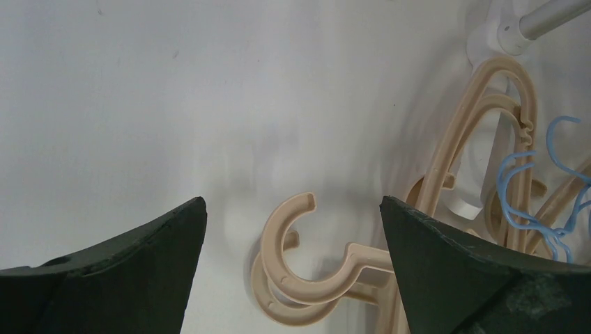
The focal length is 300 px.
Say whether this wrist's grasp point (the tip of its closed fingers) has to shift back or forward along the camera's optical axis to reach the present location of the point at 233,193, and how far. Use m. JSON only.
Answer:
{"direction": "forward", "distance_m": 0.107}

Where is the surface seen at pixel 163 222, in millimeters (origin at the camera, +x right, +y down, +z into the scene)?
(-48, 19, 106)

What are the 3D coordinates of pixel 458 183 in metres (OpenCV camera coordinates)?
(0.148, 0.014, 0.273)

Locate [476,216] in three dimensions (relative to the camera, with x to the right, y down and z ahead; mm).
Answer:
(171, 45, 282)

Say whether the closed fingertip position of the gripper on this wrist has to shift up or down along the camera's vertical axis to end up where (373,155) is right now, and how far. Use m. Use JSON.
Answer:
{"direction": "up", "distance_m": 0.030}

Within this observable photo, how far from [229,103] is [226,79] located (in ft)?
0.073

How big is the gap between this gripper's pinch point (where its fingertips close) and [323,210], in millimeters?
124

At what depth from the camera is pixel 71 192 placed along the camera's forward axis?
9.23 inches

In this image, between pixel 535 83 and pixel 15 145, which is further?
pixel 535 83

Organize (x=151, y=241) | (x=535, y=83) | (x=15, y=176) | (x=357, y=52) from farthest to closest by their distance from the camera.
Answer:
1. (x=535, y=83)
2. (x=357, y=52)
3. (x=15, y=176)
4. (x=151, y=241)

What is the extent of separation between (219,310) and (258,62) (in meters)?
0.218

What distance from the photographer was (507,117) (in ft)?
0.954

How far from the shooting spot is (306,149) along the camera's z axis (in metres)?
0.273

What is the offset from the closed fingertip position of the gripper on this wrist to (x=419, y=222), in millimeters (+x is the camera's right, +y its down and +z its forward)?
(46, 2, -42)

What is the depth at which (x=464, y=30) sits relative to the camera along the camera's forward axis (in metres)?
0.320

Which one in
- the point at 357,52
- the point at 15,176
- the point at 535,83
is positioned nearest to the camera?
the point at 15,176

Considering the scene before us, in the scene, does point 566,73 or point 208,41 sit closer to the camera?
point 208,41

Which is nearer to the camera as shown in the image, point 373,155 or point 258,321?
point 258,321

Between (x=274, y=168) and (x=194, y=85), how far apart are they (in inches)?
3.97

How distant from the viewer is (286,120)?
10.74 inches

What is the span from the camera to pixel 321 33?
11.41 inches

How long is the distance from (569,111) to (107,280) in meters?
0.444

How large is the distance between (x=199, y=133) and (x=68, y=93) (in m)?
0.109

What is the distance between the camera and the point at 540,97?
0.325m

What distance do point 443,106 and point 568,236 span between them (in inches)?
7.46

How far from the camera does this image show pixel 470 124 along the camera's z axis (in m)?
0.275

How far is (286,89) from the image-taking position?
27.6 cm
